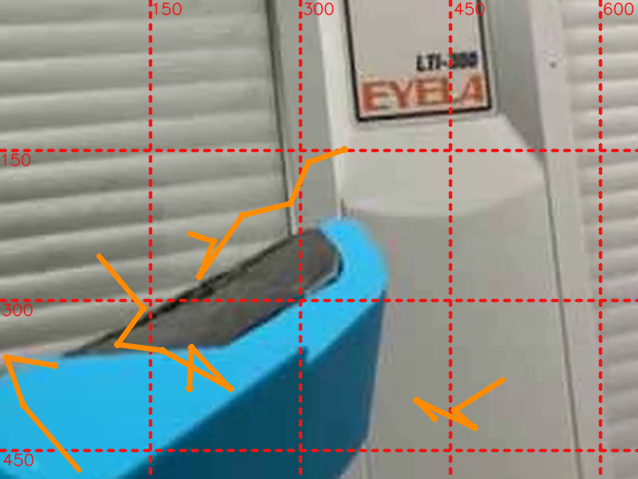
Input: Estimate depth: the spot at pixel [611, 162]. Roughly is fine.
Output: 20 centimeters
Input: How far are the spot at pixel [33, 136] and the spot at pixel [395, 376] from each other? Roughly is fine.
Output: 7 centimeters
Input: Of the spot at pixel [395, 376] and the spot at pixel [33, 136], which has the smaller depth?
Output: The spot at pixel [33, 136]
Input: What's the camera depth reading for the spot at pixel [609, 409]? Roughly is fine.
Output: 20 centimeters
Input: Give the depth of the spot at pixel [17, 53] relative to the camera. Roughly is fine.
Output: 15 centimeters
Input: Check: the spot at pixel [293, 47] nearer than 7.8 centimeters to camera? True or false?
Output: False
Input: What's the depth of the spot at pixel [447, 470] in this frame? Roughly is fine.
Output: 19 centimeters
